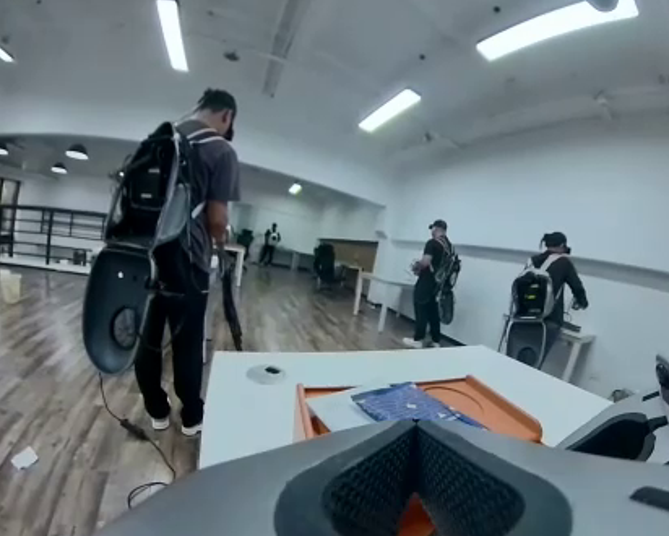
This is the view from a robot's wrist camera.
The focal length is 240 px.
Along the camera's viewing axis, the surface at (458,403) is 9 in out.
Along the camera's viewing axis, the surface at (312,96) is 146 in out.
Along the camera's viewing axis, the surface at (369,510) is 2 in out.
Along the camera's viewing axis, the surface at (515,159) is 96 in out.
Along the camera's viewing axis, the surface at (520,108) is 83 in out.
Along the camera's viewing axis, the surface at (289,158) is 165 in out.
